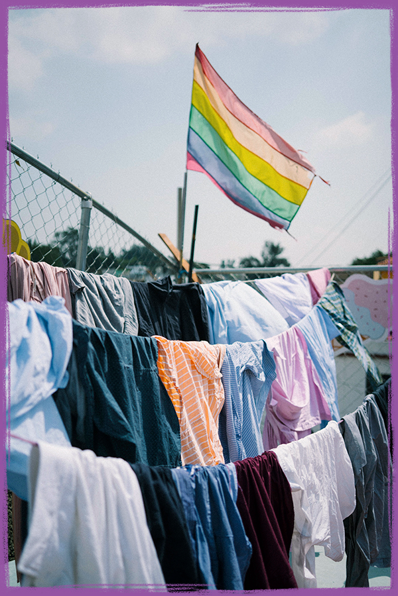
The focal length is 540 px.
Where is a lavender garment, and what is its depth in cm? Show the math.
Location: (293, 392)
Edge pixels: (288, 442), (294, 326)
Apparent size = √((294 − 288)² + (442 − 326)²) = 116 px
Actual size ≈ 54.2 cm
Distance = focal length × actual size / apparent size = 540 × 54.2 / 116 = 252.3 cm
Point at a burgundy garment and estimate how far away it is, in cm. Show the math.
Location: (266, 521)
Edge pixels: (260, 455), (273, 589)
Apparent size = √((273 − 260)² + (589 − 455)²) = 135 px
Actual size ≈ 42.0 cm
Distance = focal length × actual size / apparent size = 540 × 42.0 / 135 = 168.0 cm
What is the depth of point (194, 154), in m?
2.877
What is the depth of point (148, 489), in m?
1.455
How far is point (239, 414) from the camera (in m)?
2.091
